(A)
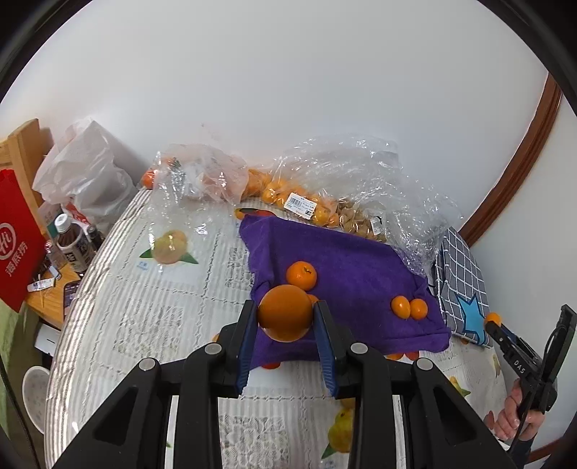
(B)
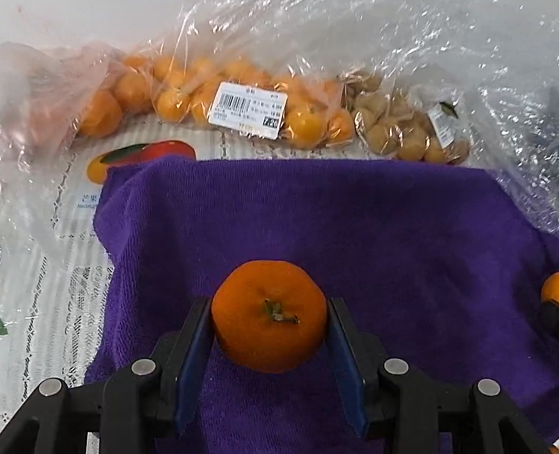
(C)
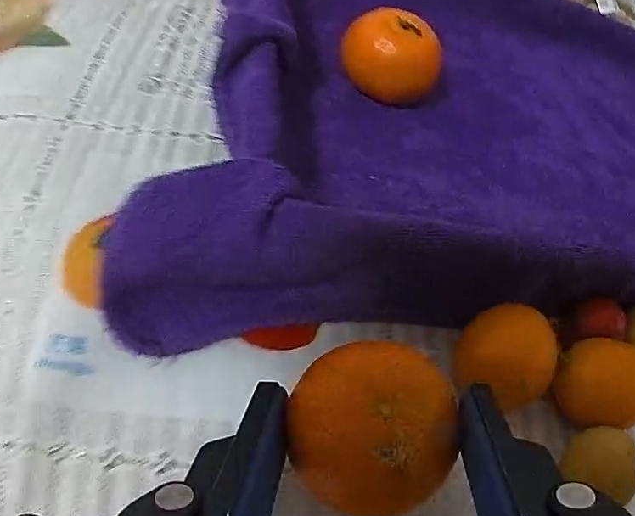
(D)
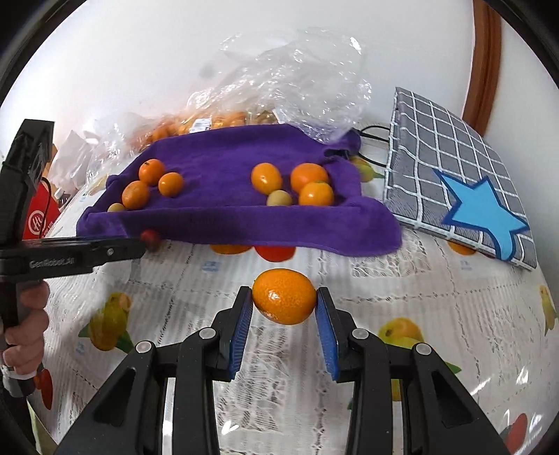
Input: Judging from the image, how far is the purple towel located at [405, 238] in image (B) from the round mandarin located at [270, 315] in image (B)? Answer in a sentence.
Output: The distance is about 5.7 inches.
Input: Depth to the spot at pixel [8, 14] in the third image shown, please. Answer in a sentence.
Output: I'd estimate 7.9 inches.
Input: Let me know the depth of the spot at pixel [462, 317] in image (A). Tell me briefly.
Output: 14.4 inches.
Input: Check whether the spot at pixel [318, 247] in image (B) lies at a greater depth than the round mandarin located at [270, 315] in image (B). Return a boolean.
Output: True
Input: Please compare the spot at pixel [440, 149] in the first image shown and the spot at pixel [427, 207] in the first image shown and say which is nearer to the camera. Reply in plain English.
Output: Looks like the spot at pixel [427, 207] in the first image shown.
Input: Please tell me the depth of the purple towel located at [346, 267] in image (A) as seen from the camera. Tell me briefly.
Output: Close to 15.0 inches.
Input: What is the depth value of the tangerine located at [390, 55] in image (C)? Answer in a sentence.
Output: I'd say 7.7 inches.
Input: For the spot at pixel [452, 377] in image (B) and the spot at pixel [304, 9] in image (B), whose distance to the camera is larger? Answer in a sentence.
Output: It would be the spot at pixel [304, 9] in image (B).
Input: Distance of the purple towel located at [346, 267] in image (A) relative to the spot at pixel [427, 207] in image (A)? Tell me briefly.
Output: Around 7.5 inches, point to point.
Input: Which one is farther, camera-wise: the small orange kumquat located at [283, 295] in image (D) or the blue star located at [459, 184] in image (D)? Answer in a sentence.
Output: That's the blue star.
